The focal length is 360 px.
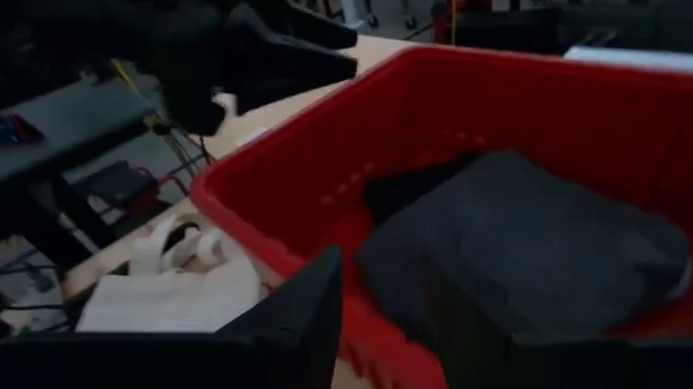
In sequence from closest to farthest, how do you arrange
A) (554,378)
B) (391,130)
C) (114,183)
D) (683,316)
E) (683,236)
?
(554,378) → (683,236) → (683,316) → (391,130) → (114,183)

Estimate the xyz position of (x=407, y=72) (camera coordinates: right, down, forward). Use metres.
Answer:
(0.096, -0.192, 0.567)

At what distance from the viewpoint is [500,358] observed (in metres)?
0.061

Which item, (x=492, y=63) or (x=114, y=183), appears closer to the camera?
(x=492, y=63)

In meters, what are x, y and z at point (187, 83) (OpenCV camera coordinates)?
(-0.079, -0.055, 0.180)

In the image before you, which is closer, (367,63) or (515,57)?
(515,57)

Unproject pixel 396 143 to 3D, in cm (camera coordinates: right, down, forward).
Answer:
(8.4, -8.6, 60.6)

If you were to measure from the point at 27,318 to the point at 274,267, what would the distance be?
576 millimetres

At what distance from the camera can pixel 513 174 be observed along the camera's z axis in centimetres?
48.6

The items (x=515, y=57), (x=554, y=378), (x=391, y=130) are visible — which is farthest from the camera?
(x=391, y=130)

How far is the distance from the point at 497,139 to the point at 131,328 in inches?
24.66

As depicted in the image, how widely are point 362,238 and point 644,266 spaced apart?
1.122 feet

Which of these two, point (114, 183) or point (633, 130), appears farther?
point (114, 183)

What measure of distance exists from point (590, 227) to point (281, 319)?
41.4 centimetres

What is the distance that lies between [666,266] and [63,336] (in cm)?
40.6

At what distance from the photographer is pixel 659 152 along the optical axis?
0.399 metres

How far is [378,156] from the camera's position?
1.940 ft

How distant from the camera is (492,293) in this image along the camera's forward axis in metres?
0.075

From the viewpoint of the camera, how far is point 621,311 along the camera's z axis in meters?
0.291

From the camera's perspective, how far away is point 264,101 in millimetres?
223

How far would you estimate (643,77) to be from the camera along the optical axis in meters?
0.380

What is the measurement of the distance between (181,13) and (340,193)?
40.0 centimetres

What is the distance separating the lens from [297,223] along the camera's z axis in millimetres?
523
